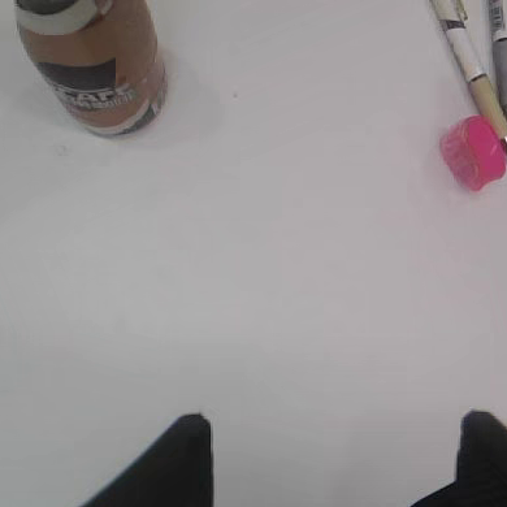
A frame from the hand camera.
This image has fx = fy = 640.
Input: Measuring distance in pixels from the image's bottom edge, which of the coffee bottle seen at (94, 48) or the pink sharpener is farther?
Output: The coffee bottle
Input: Which side edge of the image is the pink sharpener not close to, right or left?
Output: Left
Input: If the arm on the image's right takes whichever of the two is further right, which does it take, the pink sharpener or the coffee bottle seen at (94, 48)?
Output: The pink sharpener
Input: Using screen coordinates where y increases downward, is the dy needed to move a cursor from the coffee bottle seen at (94, 48) to the pink sharpener negative or positive?
Output: Positive
